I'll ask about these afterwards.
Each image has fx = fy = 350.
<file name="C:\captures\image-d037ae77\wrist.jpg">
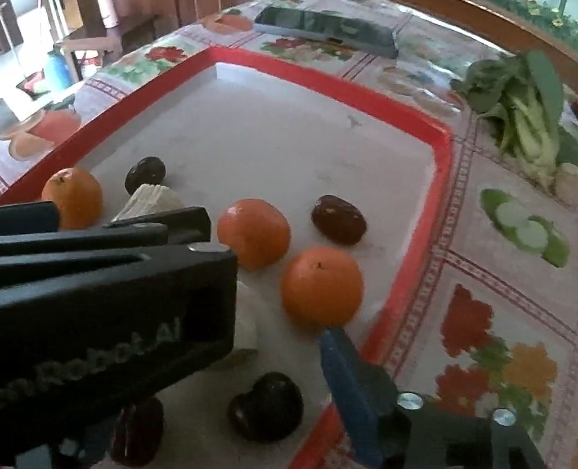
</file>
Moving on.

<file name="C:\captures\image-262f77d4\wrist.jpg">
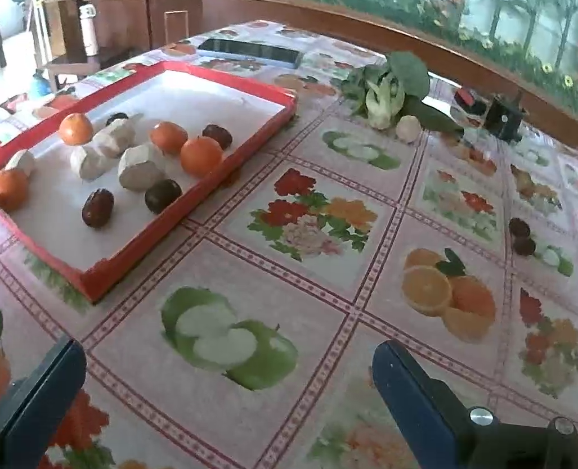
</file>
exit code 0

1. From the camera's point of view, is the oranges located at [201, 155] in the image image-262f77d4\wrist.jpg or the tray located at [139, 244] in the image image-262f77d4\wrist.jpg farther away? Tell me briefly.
That's the oranges.
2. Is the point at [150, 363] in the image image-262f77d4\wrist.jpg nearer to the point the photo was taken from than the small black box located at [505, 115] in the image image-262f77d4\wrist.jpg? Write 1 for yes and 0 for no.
1
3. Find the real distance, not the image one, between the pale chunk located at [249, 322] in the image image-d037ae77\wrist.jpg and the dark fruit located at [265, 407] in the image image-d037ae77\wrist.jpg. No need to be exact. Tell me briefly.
37 millimetres or so.
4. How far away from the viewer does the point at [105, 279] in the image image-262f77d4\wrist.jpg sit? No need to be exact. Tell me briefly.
I'd estimate 182 millimetres.
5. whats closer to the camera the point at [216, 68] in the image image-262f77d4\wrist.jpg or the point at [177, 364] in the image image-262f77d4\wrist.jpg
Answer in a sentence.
The point at [177, 364] in the image image-262f77d4\wrist.jpg is closer to the camera.
